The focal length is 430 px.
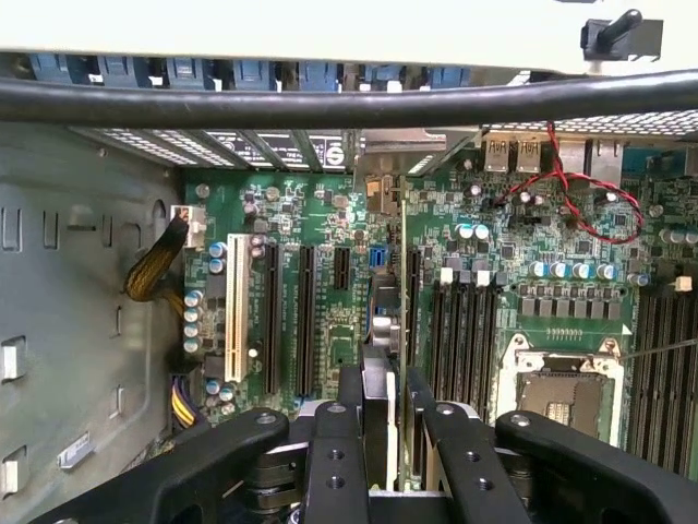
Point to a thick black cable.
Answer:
[327,103]

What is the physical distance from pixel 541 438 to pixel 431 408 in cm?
2.8

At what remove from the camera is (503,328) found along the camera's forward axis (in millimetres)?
259

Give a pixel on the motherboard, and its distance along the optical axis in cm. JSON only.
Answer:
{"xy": [327, 229], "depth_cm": 25.8}

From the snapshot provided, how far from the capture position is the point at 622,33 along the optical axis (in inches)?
3.89

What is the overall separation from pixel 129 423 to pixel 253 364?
0.238ft

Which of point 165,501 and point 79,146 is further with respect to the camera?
point 79,146

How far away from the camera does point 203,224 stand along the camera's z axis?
252mm

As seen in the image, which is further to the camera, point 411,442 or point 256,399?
point 256,399

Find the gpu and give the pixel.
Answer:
(384, 323)

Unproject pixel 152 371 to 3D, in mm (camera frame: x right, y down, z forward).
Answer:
(-110, 59, 239)

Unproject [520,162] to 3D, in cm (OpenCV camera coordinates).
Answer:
(9.6, -5.8, 23.7)

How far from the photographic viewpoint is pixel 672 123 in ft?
0.64

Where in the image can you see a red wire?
(578,195)

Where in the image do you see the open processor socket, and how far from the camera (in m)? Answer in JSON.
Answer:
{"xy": [563, 397], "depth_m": 0.259}

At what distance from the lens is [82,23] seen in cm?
10.0

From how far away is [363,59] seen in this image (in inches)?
4.01

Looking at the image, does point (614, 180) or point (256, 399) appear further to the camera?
point (256, 399)

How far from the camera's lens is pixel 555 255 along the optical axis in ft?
0.84

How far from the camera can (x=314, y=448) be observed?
0.299ft

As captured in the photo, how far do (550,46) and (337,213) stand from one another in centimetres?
16.6

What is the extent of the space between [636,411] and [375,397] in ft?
0.71
